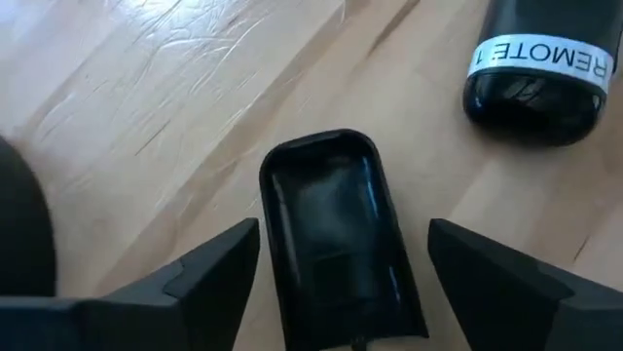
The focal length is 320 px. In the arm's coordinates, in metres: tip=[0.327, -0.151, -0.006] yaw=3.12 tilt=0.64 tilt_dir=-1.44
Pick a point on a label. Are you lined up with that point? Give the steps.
Label: at (566, 57)
Where the gripper would land if lowered straight down: (343, 233)
Error right in the image ≈ 0.071 m
Error up in the image ≈ 0.050 m
Image right, in the arm's axes = (cos(yaw), sin(yaw)) = (cos(3.12), sin(3.12)) = (-1.000, 0.022)
Image up, in the arm's axes = (-sin(yaw), cos(yaw)) = (-0.022, -1.000)
Move = error right · image right + error up · image up = 0.071 · (-1.000, 0.022) + 0.050 · (-0.022, -1.000) = (-0.072, -0.048) m
Goal = tip + move = (0.327, -0.151) + (-0.072, -0.048) = (0.255, -0.199) m
Length of the move = √((-0.072)² + (-0.048)²) = 0.087 m
Lined up (within 0.02 m)? 0.087 ≥ 0.02, so no
